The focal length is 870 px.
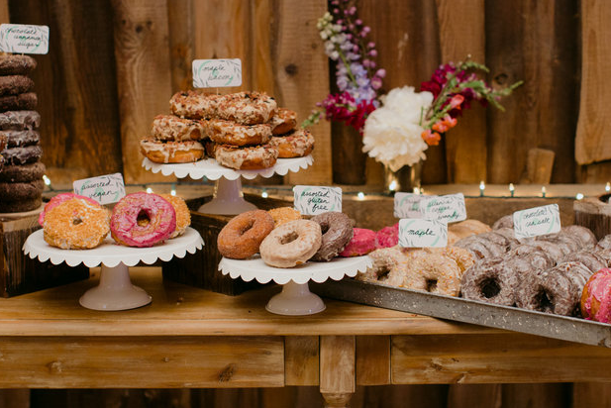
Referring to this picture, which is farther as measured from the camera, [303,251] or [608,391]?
[608,391]

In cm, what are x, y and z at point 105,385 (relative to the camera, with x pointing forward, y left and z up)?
(221, 50, -45)

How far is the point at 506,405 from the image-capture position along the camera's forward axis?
3180 mm

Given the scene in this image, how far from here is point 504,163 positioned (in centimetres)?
306

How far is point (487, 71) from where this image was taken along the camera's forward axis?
295cm

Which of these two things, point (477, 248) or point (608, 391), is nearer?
point (477, 248)

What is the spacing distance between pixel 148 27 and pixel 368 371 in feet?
4.81

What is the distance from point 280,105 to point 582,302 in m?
1.40

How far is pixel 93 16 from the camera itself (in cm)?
299

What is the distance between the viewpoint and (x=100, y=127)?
10.1ft

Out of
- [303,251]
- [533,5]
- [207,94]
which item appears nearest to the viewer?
[303,251]

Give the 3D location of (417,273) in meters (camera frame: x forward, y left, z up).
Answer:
(2.18, -0.28, -0.18)

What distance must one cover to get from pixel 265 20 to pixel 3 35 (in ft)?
3.11

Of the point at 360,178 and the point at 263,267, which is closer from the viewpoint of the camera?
the point at 263,267

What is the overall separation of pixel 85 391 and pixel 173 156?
1.28 m

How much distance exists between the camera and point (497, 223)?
2.54 metres

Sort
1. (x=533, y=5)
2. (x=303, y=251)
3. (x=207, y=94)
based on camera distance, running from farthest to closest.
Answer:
1. (x=533, y=5)
2. (x=207, y=94)
3. (x=303, y=251)

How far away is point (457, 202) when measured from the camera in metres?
2.32

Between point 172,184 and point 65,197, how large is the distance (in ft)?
3.01

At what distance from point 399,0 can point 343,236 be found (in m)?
1.19

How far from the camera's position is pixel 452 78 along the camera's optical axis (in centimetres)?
280

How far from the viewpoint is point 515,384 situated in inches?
125

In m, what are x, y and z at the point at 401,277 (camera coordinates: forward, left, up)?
(2.20, -0.24, -0.19)
